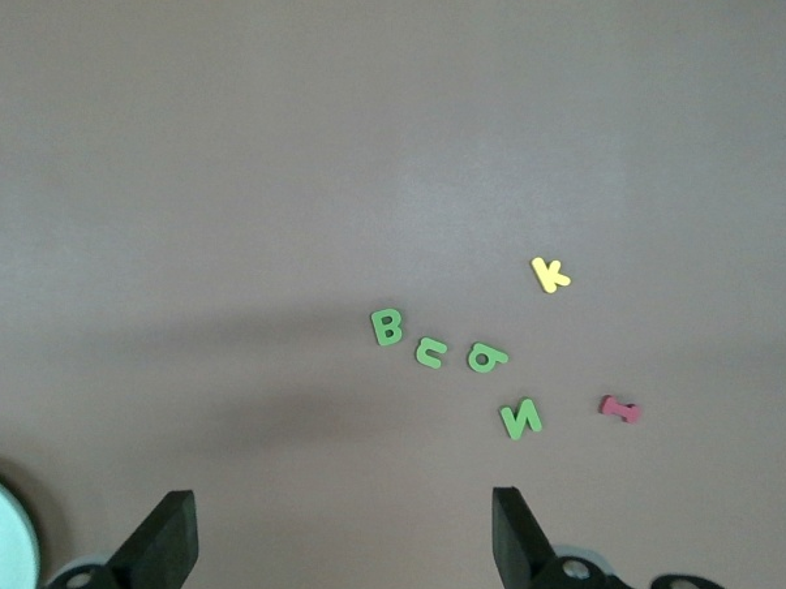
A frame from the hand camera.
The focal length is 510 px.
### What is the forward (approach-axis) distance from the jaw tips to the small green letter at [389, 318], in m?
0.294 meters in the pointing direction.

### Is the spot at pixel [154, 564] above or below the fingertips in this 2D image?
The spot at pixel [154, 564] appears below the fingertips in the 2D image.

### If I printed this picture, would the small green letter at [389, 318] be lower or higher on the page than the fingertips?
The small green letter at [389, 318] is higher in the picture.

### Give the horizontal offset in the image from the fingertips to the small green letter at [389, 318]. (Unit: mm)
About 24 millimeters right, I think.

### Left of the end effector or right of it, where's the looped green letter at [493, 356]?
Looks like right.

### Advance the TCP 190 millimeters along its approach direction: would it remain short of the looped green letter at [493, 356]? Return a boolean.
True

